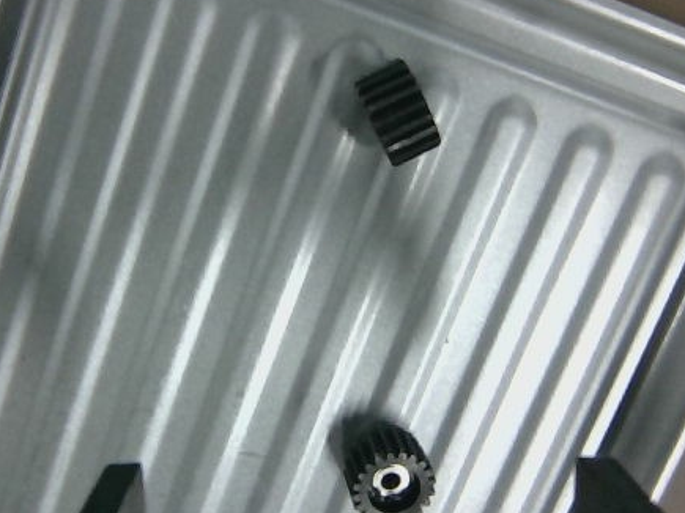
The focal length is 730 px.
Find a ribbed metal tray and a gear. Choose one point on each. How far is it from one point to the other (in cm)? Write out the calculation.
Ribbed metal tray: at (151, 250), depth ≈ 17.6 cm
Gear: at (389, 474), depth ≈ 18.4 cm
Offset in the image plane ≈ 8.1 cm
Depth offset = 18.4 - 17.6 = 0.8 cm
Total distance = √(offset in the image plane² + depth offset²) = √(8.1² + 0.8²) = 8.1 cm
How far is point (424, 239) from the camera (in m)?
0.18
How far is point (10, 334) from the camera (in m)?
0.18
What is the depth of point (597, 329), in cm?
18.6
